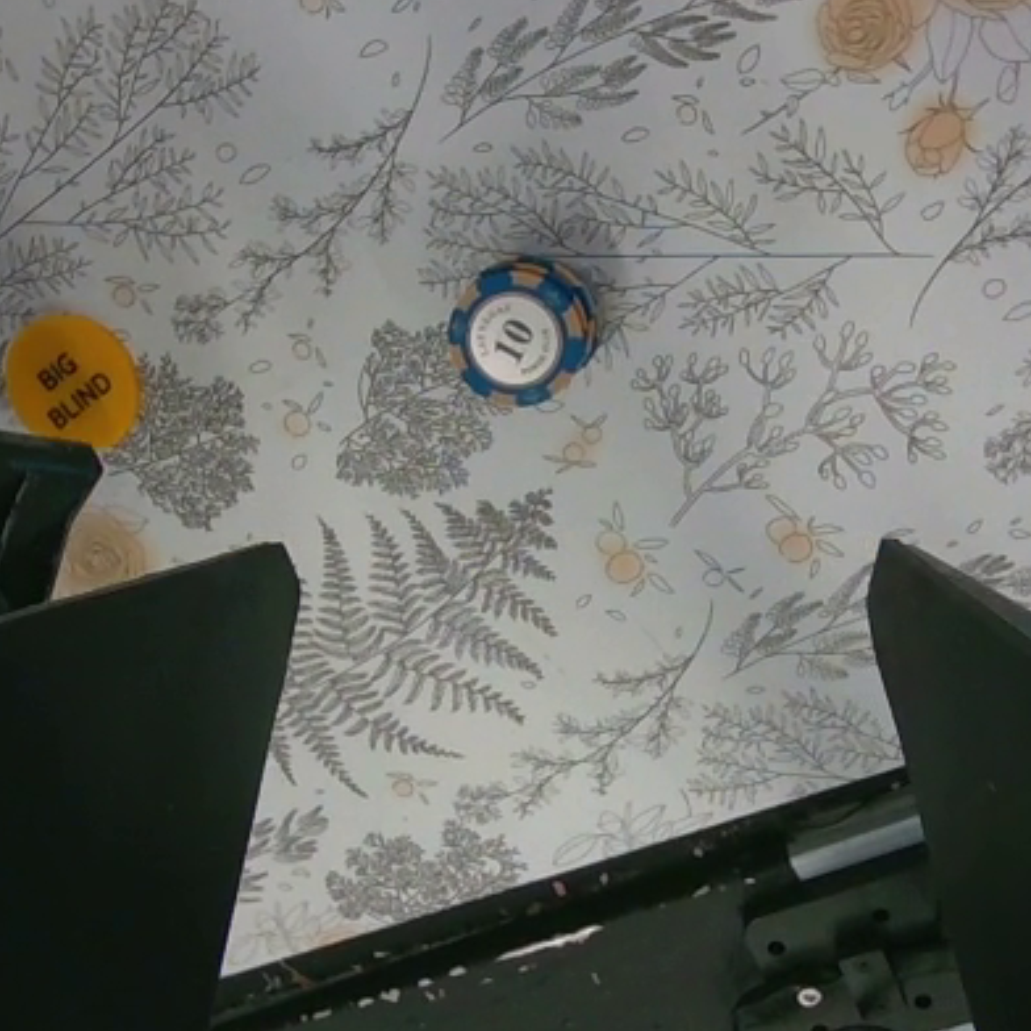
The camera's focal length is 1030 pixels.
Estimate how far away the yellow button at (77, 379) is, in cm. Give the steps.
Physical size ≈ 5.0 cm
Edge pixels: (5, 361), (141, 395)
Size in pixels = √((141 - 5)² + (395 - 361)²) = 140 px
Distance from the camera = focal length · physical size / size in pixels = 1030 · 5.0 / 140 = 36.8 cm
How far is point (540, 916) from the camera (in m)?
0.400
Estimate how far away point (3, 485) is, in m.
0.292
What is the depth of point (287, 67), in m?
0.321
